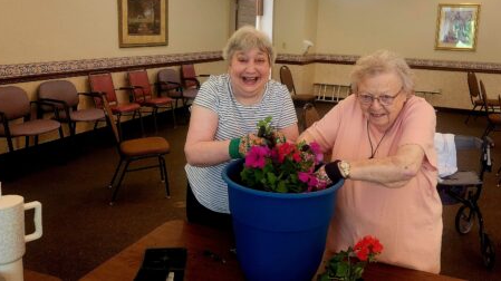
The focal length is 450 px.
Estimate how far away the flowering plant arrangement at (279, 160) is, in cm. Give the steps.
Opposite edges: (244, 156), (322, 156)
True size: about 18.6 cm
Apparent size = 322 - 244 = 78 px
Distance from the camera = focal length * true size / apparent size = 450 * 18.6 / 78 = 107.3 cm
